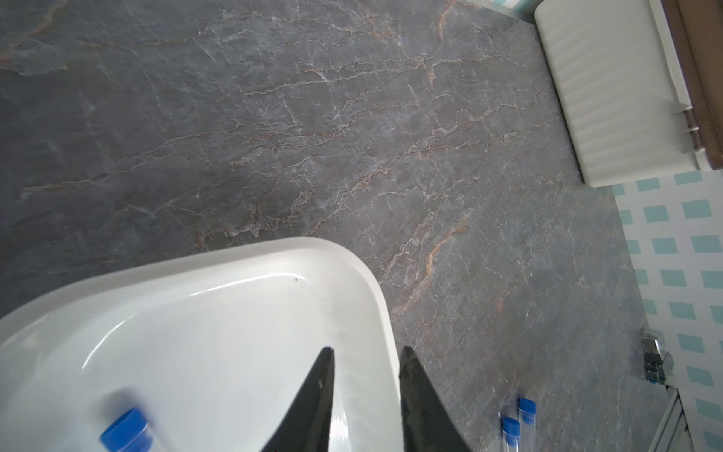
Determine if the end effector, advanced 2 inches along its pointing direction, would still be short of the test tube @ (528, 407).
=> yes
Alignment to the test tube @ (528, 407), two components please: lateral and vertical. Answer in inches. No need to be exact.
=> right 7, then down 8
